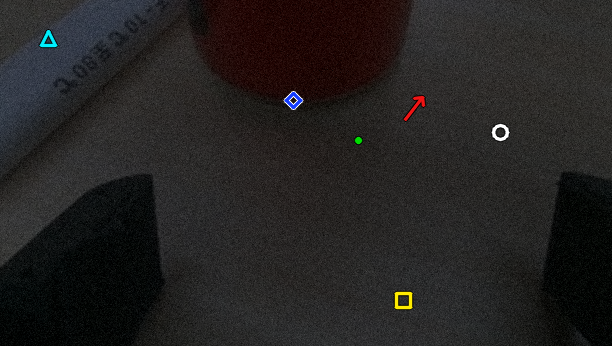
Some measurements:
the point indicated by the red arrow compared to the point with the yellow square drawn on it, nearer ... The point with the yellow square drawn on it
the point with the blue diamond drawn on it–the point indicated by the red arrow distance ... 3 centimetres
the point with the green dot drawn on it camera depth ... 12 centimetres
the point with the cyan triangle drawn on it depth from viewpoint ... 13 centimetres
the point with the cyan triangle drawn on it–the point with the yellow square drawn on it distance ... 10 centimetres
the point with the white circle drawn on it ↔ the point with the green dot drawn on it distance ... 4 centimetres
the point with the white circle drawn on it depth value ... 13 centimetres
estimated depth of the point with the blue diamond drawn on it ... 13 centimetres
